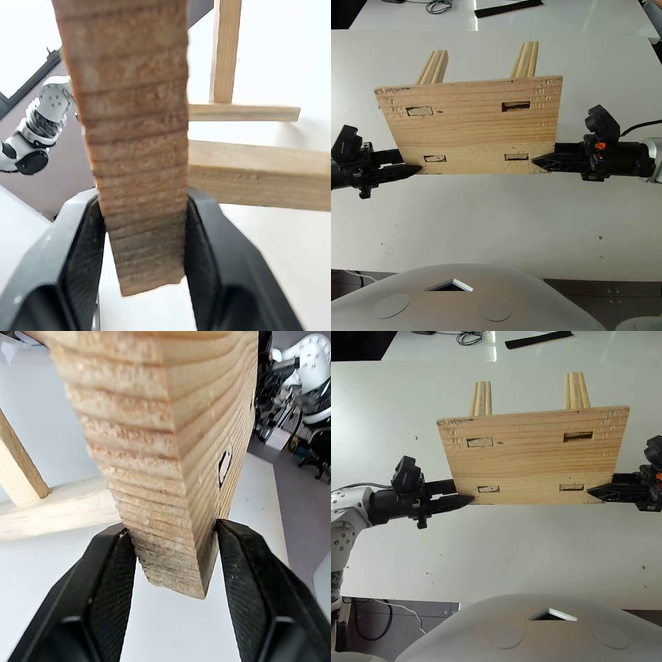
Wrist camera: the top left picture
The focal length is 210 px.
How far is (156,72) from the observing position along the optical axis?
0.207ft

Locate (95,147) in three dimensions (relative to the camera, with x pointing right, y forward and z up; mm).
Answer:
(-22, 66, 6)

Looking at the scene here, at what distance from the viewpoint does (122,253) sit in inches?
3.22

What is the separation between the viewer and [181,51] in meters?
0.063

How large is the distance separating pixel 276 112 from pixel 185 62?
248mm

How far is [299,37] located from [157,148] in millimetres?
475

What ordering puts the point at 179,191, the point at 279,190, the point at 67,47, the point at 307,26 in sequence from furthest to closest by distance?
the point at 307,26 → the point at 279,190 → the point at 179,191 → the point at 67,47

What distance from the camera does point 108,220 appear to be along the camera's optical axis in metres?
0.075

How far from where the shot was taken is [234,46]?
245 mm

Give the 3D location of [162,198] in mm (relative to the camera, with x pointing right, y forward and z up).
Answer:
(-1, 75, -12)

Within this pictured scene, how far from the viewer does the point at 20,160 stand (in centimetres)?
40.1

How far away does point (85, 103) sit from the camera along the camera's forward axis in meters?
0.061

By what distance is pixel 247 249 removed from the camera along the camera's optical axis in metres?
0.061

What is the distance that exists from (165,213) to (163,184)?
12 millimetres

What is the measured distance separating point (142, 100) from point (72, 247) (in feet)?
0.158

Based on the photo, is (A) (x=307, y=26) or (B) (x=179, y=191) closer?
(B) (x=179, y=191)

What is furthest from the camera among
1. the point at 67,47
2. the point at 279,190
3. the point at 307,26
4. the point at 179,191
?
the point at 307,26

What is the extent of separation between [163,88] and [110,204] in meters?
0.042

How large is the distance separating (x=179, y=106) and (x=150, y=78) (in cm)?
1.2

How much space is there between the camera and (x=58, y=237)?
0.059 meters

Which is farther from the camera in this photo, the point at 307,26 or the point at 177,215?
the point at 307,26

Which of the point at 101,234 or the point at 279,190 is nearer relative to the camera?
the point at 101,234

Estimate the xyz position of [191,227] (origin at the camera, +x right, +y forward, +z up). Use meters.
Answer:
(0.009, 0.075, -0.022)
